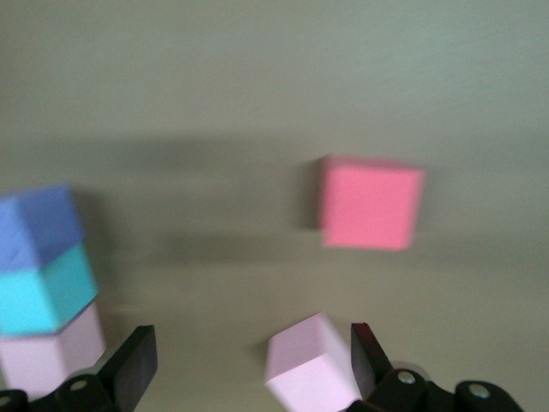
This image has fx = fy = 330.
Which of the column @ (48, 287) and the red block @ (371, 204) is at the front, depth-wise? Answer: the red block
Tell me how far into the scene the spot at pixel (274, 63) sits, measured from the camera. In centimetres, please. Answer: roughly 26.5 centimetres
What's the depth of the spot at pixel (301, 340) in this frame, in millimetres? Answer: roughly 314 millimetres
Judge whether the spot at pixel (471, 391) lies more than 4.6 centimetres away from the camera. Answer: yes
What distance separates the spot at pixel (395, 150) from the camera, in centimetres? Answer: roughly 28.0 centimetres
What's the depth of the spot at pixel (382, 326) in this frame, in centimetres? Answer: roughly 33.4 centimetres
